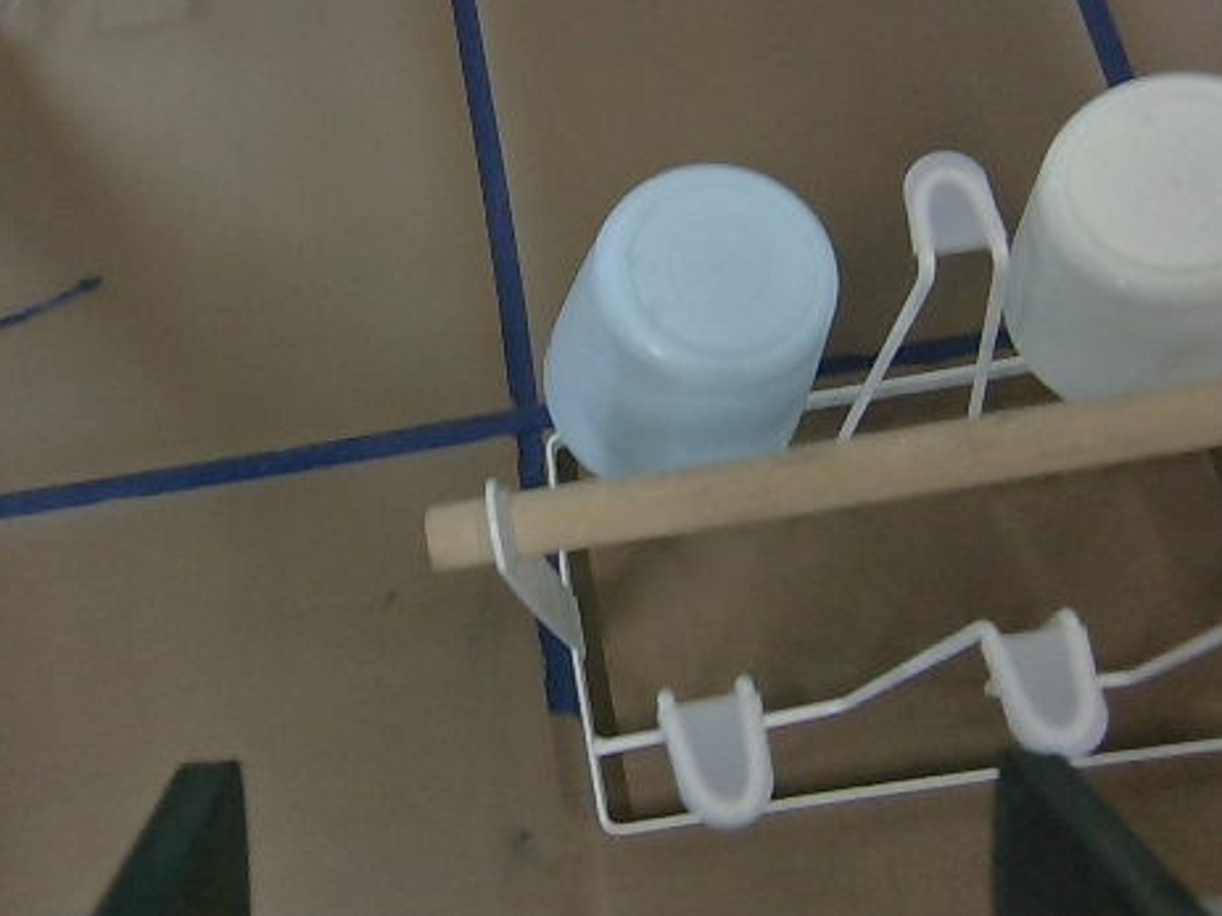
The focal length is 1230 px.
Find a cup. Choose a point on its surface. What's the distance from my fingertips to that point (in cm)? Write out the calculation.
Where the fingertips would meet: pixel (612, 785), depth: about 16.0 cm
Cup: pixel (695, 318), depth: about 28.0 cm
Ahead = object depth - fingertip depth = 28.0 - 16.0 = 12.0 cm
Right of the fingertips: about 2.8 cm
Down from the fingertips: about -6.3 cm
Straight-line distance = sqrt(ahead^2 + right^2 + down^2) = sqrt(12.0^2 + 2.8^2 + (-6.3)^2) = 13.8 cm
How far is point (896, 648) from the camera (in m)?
0.399
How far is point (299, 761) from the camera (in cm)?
41.8
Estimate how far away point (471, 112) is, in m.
0.491
